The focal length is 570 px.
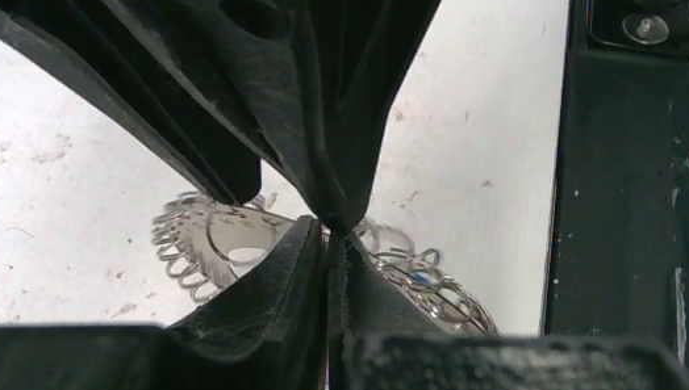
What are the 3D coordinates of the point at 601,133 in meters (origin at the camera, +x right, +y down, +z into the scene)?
(0.159, -0.038, 0.347)

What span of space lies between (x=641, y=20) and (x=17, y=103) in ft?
1.406

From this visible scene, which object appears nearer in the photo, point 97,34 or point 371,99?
point 97,34

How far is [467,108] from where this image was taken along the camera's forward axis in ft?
1.184

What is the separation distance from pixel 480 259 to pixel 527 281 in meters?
0.027

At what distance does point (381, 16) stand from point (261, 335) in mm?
58

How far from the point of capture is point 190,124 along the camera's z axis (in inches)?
4.57

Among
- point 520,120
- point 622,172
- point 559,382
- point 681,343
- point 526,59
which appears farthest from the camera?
point 526,59

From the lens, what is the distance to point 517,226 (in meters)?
0.319

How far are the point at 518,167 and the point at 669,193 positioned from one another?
3.39 inches

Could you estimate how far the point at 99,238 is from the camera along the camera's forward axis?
324 mm

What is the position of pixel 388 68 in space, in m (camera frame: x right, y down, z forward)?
(0.009, -0.026, 0.116)

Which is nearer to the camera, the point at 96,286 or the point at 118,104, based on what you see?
the point at 118,104

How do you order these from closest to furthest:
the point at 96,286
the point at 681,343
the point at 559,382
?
the point at 559,382 → the point at 681,343 → the point at 96,286

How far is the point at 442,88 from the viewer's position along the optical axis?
1.213 feet

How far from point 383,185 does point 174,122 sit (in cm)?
23.0

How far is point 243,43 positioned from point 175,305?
0.254 m

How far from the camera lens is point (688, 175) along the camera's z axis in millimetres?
330

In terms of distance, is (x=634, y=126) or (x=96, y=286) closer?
(x=96, y=286)

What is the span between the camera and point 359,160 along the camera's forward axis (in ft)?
0.403

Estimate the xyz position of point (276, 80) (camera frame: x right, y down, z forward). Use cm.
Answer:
(-1.0, -1.6, 8.0)

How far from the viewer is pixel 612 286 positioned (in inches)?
11.82

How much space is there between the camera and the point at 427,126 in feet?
1.164
